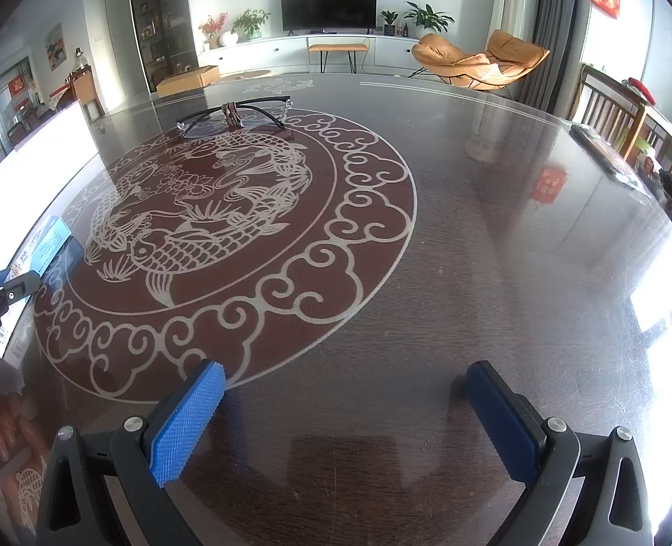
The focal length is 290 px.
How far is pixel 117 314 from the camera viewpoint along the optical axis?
13.1 centimetres

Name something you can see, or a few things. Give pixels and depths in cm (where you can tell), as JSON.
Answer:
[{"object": "black flat television", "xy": [328, 8]}, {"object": "tan leather lounge chair", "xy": [482, 62], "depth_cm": 114.7}, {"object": "long white cabinet", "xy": [284, 54], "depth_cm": 211.7}]

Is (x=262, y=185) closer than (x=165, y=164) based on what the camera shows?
Yes

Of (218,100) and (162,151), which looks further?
(218,100)

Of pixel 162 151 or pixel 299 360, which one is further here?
pixel 162 151

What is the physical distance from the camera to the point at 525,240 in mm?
157

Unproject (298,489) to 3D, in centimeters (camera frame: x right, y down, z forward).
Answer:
(-1.4, 8.0, 8.3)

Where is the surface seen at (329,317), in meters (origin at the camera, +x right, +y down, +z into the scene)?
(-0.003, 0.020, 0.128)

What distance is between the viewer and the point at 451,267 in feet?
0.472

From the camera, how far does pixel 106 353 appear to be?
0.378ft

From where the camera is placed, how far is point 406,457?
0.293 feet

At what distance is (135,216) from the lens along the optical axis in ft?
0.608

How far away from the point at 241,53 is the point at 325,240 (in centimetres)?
308.3

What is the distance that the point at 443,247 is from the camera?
153mm

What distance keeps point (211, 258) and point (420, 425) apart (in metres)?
0.136

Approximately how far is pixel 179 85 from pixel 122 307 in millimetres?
3018

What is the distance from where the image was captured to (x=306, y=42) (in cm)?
200.4

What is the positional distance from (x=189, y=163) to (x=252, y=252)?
14.8 cm
